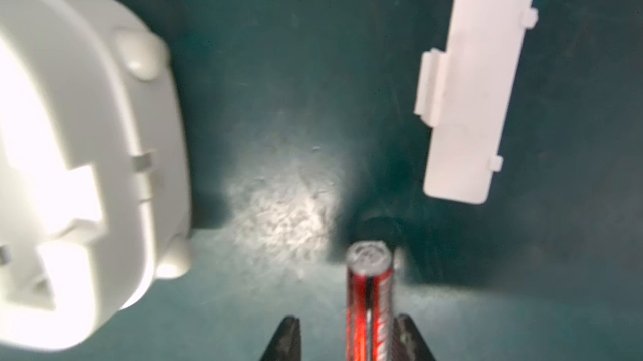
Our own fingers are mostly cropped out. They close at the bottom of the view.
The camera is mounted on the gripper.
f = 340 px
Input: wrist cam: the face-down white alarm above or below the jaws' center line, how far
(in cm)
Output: 4.9 cm up.
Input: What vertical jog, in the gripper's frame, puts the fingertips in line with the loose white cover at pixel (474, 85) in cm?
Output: 6.1 cm up.
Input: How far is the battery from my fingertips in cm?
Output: 1.1 cm.
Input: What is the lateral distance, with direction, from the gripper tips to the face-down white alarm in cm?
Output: 7.9 cm to the left.
